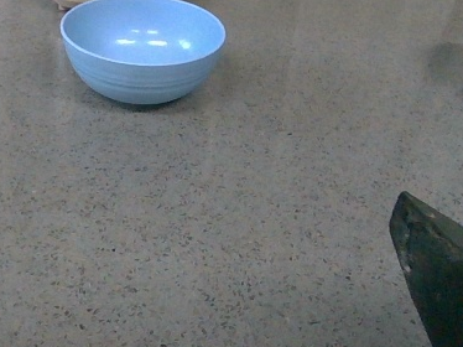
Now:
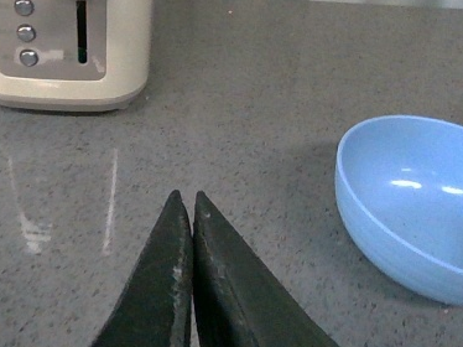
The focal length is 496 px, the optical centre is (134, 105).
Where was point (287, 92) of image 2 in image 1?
[284, 11]
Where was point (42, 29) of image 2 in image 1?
out of view
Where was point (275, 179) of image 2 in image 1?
[274, 53]
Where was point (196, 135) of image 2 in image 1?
hidden
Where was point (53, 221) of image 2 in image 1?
hidden
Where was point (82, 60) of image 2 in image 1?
out of view
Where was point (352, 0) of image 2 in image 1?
out of view
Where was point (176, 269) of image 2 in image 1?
on the gripper
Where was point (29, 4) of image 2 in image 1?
out of view
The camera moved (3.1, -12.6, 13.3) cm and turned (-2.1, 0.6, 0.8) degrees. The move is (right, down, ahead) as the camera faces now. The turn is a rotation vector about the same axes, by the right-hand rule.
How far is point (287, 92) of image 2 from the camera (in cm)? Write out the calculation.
Match in image 1: (284, 11)
Lens distortion: small
Corrected for the turn = (284, 11) rotated by (2.1, -0.6, -0.8) degrees = (278, -10)
Parallax in y = -10 - 92 = -102 px
Pixels from centre = -10 - 105 = -115 px
Depth = (focal length * move down - pixels from centre * move ahead) / parallax = (496 * (-12.6) - (-115) * 13.3) / (-102) = (-6249.6 - (-1529.5)) / (-102) = -4720.1 / (-102) = 46.3 cm
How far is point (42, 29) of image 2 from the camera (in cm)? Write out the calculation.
Match in image 1: out of view, so can't triangulate
Estimated depth ~ 35.5 cm
